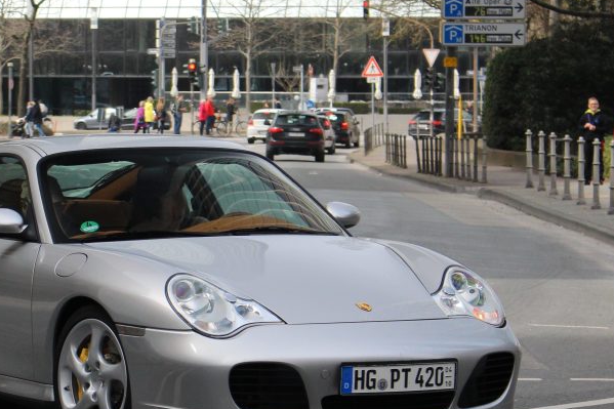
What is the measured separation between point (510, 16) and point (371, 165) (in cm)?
1569

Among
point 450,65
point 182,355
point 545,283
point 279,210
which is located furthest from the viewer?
point 450,65

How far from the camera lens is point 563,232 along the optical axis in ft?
80.9

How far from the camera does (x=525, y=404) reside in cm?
958

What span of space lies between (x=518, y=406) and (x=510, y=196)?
22151 mm

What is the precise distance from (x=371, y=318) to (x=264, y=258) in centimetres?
57

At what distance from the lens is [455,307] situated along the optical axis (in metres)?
7.85

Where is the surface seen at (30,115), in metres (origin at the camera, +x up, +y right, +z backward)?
(2.70, -8.34, -56.54)

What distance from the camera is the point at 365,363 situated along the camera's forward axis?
7.30 m

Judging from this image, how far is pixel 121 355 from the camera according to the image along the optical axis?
7464mm

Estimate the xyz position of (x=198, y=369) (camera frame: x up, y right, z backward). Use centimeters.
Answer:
(-63, -41, -718)

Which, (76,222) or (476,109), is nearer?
(76,222)

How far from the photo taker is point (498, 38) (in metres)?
38.3

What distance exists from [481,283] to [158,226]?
142 centimetres

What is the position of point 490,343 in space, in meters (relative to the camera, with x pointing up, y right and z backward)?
(-0.57, 0.74, -7.70)

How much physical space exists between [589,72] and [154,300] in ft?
118

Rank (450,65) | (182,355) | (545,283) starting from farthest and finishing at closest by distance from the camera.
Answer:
(450,65), (545,283), (182,355)

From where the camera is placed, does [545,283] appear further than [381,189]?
No

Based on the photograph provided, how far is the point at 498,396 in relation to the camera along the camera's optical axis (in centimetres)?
778

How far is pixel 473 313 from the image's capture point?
7891mm

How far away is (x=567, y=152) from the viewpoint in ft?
96.6

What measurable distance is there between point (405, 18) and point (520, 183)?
32.0 meters
